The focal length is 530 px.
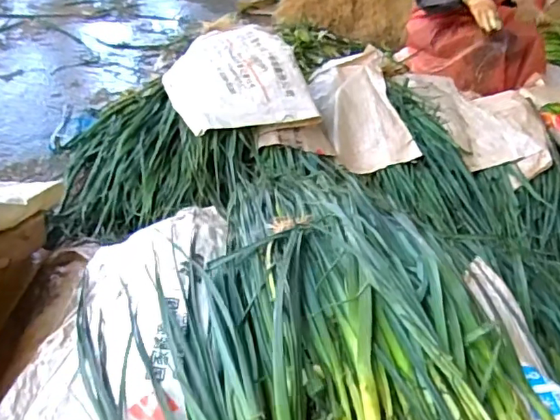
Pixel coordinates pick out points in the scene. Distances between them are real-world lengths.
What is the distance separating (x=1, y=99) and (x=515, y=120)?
163.3 centimetres

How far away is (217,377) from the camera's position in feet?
1.951

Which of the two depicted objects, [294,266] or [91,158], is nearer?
[294,266]

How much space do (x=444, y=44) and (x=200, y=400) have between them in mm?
1748

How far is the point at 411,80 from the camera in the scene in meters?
1.615

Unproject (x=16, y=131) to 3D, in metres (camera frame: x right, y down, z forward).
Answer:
(-0.800, -0.239, 1.592)

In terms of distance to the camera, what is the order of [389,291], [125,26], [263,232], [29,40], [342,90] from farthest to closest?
[125,26], [29,40], [342,90], [263,232], [389,291]

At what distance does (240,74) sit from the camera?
1.274 metres

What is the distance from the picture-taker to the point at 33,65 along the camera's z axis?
202.4 centimetres

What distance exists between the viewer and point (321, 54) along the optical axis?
2.097m

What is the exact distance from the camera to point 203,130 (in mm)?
1153

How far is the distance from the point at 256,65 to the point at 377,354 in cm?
88.0

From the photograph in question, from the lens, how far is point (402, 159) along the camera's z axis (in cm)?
130.8

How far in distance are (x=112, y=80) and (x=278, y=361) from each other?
5.592 feet

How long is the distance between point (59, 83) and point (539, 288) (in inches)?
67.15

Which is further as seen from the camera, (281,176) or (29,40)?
(29,40)

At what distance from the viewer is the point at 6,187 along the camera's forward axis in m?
0.860

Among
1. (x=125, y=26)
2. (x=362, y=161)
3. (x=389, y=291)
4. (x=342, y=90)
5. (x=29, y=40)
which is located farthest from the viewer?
(x=125, y=26)

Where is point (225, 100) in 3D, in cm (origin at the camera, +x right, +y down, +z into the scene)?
(-12.6, -25.3, 121.3)

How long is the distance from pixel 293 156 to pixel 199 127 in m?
0.228

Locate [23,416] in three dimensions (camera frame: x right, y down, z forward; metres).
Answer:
(-0.268, 0.216, 0.550)

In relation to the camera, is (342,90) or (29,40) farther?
(29,40)

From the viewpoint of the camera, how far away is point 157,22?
8.691 feet
